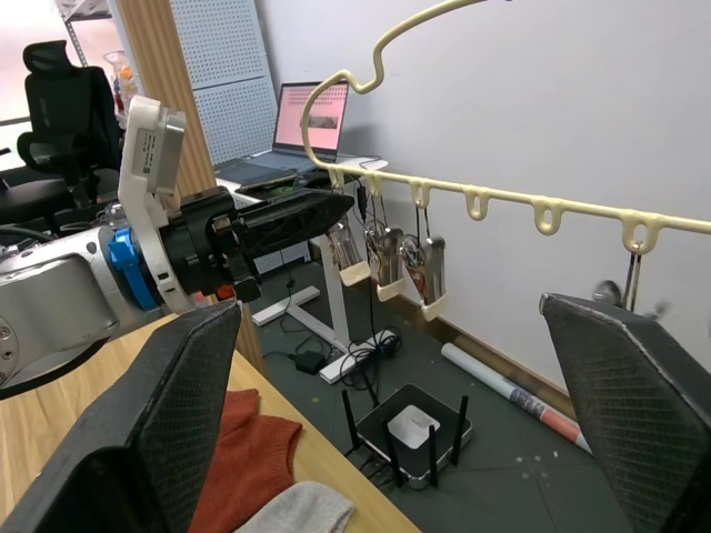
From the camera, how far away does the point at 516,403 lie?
3.884 ft

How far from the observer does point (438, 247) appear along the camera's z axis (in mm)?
253

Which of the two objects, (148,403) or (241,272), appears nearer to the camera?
(148,403)

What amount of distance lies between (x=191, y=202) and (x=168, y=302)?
58mm

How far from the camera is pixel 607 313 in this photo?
0.08m

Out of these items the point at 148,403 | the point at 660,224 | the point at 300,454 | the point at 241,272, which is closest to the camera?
the point at 148,403

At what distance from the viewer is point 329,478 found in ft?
1.22

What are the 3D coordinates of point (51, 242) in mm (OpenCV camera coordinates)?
(-172, -11, 243)

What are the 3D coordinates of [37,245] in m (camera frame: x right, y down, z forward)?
(-0.181, -0.009, 0.244)

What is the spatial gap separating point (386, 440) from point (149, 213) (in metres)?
0.88

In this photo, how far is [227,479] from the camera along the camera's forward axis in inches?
14.74

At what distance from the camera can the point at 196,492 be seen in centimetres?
7.5

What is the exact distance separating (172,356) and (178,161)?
18.3cm

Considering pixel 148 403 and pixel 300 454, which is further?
pixel 300 454

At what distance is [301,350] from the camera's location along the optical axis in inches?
57.31

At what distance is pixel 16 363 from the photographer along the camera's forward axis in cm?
22.7

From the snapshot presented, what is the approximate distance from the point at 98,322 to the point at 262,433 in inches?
8.68
